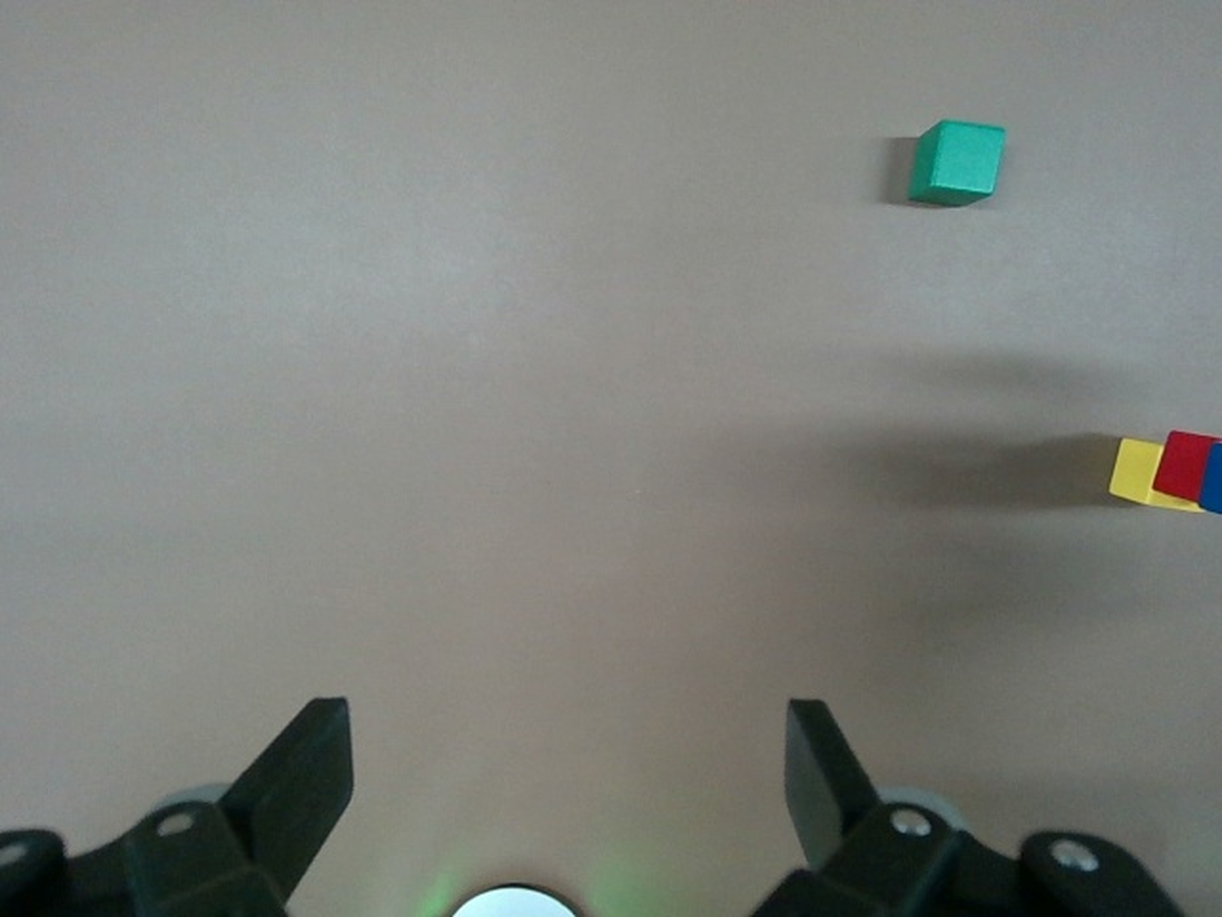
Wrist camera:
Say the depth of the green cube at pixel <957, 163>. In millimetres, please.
554

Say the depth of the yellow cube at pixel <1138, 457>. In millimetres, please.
618

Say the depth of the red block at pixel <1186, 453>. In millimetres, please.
561

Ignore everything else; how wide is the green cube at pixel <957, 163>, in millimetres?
63

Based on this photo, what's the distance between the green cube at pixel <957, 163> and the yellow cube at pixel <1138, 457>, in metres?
0.294

